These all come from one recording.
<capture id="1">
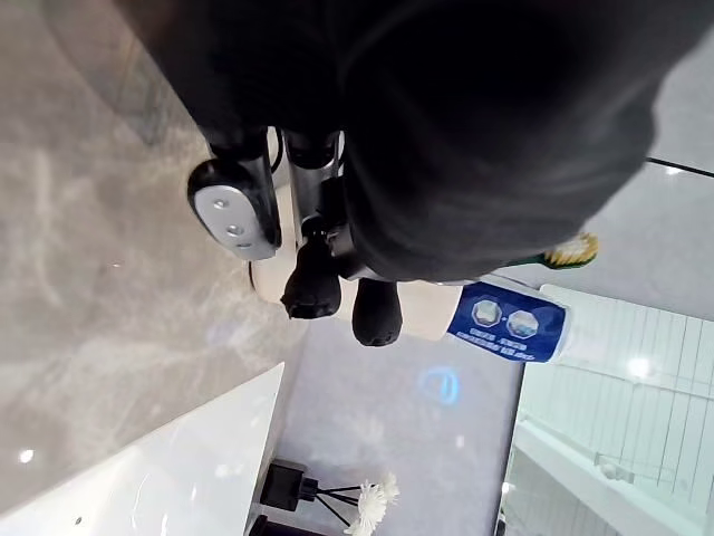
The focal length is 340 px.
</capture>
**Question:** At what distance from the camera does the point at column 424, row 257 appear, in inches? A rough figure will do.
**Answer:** 3 in.

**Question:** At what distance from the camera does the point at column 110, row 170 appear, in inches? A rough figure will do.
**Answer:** 3 in.

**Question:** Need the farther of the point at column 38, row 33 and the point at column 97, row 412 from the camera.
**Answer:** The point at column 97, row 412.

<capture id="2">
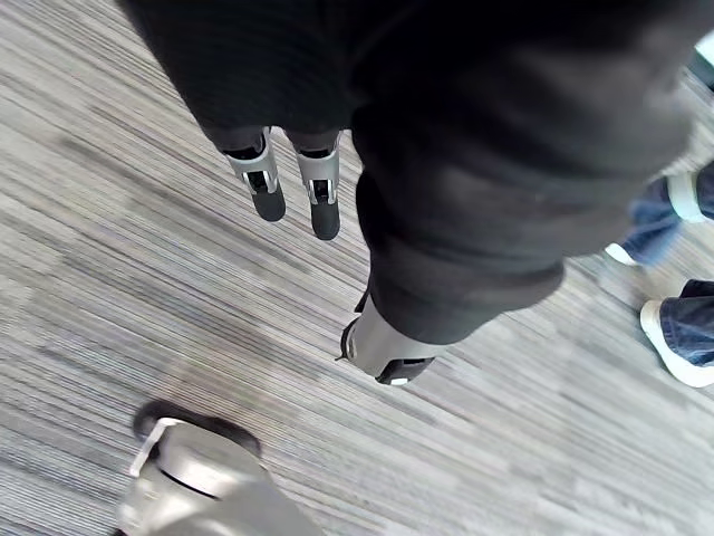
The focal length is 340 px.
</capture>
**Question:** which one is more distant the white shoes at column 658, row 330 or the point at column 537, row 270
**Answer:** The white shoes at column 658, row 330.

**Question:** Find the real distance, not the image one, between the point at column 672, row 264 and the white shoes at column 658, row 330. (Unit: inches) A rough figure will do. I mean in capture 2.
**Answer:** 8 in.

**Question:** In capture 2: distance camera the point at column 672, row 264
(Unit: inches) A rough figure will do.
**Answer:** 33 in.

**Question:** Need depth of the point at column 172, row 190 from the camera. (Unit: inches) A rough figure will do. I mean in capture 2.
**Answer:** 20 in.

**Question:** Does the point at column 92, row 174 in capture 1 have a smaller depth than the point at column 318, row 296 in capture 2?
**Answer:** Yep.

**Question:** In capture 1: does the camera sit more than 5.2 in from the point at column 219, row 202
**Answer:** Nope.

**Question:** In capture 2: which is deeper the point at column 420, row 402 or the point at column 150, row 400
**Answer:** The point at column 420, row 402.

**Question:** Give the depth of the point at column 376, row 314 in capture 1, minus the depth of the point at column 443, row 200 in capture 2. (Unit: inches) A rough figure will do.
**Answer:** 2 in.

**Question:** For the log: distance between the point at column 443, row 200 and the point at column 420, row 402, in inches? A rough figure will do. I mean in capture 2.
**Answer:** 24 in.

